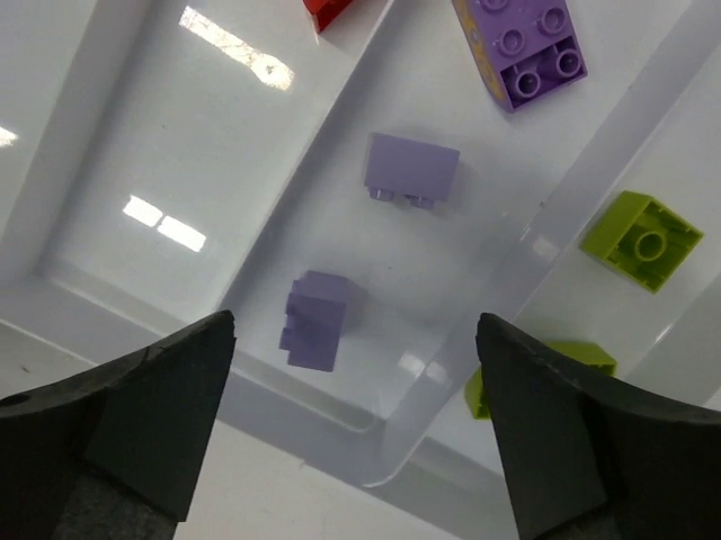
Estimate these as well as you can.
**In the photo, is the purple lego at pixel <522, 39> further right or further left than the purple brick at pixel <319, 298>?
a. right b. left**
a

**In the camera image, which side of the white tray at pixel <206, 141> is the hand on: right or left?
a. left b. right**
b

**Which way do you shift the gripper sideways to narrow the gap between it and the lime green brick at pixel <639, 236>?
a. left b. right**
b

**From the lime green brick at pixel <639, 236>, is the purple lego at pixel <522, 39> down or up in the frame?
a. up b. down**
a

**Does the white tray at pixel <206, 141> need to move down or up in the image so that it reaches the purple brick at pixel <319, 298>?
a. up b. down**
b

